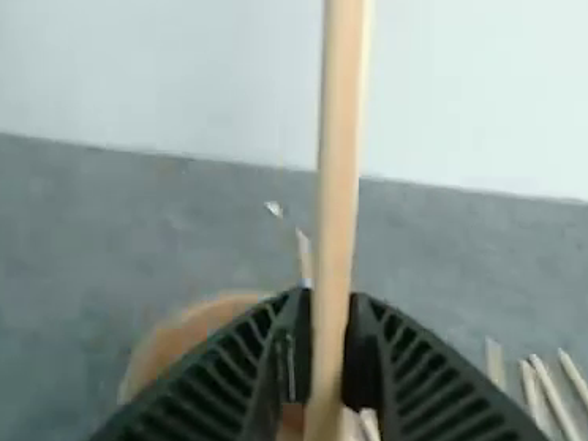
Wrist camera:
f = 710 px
Let me know the depth of the spot at (133, 32).
51.7 centimeters.
As seen in the photo, which lies farther from the camera: the spot at (241, 432) or the spot at (568, 345)?
The spot at (568, 345).
Quick one: the spot at (19, 116) nearer the lens than the spot at (239, 59)?
No.
From this vantage point, how far off is the spot at (565, 19)?
42.9 centimeters.
How far does the camera sit from the spot at (275, 38)?
49.2 centimeters.
What's the as-the-crow-flies distance from the spot at (239, 59) to the spot at (133, 32)?
7.7 centimeters.
